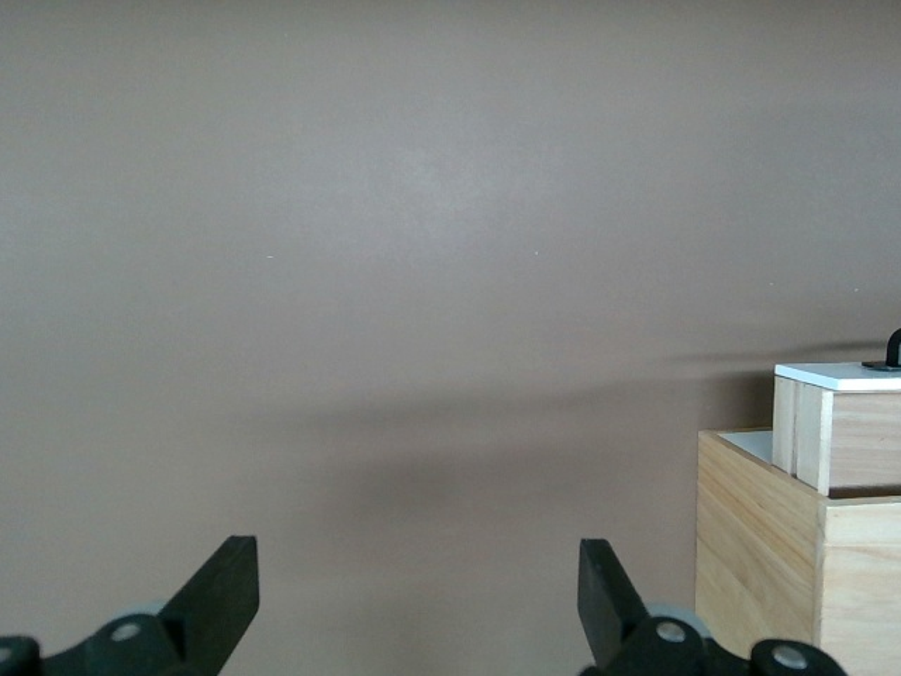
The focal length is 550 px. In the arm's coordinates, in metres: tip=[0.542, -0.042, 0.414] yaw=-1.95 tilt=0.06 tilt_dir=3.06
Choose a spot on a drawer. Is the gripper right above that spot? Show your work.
Drawer: at (843, 423)
Where the gripper would land: (438, 343)
Error right in the picture ≈ 0.320 m
Error up in the picture ≈ -0.046 m
Picture right, in the arm's axes = (cos(yaw), sin(yaw)) = (cos(-1.95), sin(-1.95)) = (-0.370, -0.929)
Picture up, in the arm's axes = (-sin(yaw), cos(yaw)) = (0.929, -0.370)
Move = error right × picture right + error up × picture up = 0.320 × (-0.370, -0.929) + (-0.046) × (0.929, -0.370) = (-0.161, -0.280) m
New position = tip + move = (0.542, -0.042) + (-0.161, -0.280) = (0.381, -0.322) m
Length of the move = √((-0.161)² + (-0.280)²) = 0.323 m
Lined up (within 0.02 m)? 0.323 ≥ 0.02, so no
